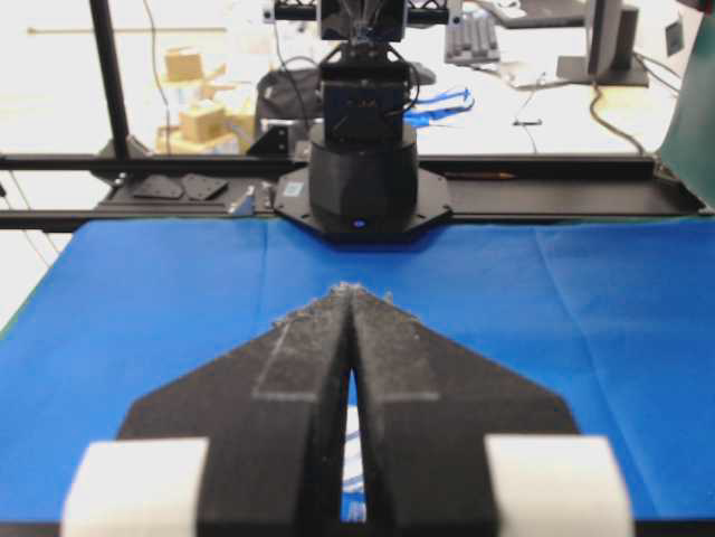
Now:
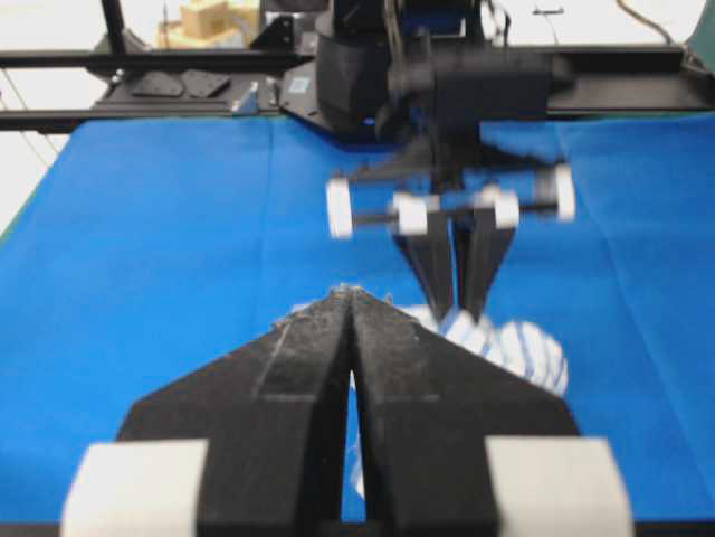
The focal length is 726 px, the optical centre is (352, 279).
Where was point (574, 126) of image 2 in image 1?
[553, 230]
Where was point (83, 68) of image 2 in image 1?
[87, 171]
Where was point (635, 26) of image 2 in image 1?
[608, 136]
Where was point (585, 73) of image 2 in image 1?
[563, 180]
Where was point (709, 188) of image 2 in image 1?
[682, 289]
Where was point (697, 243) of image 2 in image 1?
[672, 341]
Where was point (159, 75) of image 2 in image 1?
[160, 178]
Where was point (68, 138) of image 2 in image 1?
[70, 237]
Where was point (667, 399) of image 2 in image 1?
[648, 493]
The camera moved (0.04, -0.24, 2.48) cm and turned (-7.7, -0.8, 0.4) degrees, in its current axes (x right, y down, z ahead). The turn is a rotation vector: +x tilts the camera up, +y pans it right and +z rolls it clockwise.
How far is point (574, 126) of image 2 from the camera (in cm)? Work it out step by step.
Match in image 1: (553, 230)
Lens distortion: small
Corrected for the turn = (553, 230) rotated by (7.7, 0.8, -0.4) degrees = (567, 129)
Shift in x = 567 - 574 = -7 px, too small to triangulate
Depth by eye ~ 76.7 cm
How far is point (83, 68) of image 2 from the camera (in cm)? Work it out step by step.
Match in image 1: (87, 171)
Lens distortion: small
Corrected for the turn = (87, 171) rotated by (7.7, 0.8, -0.4) degrees = (90, 71)
Shift in x = 90 - 83 = 7 px, too small to triangulate
Depth by eye ~ 91.5 cm
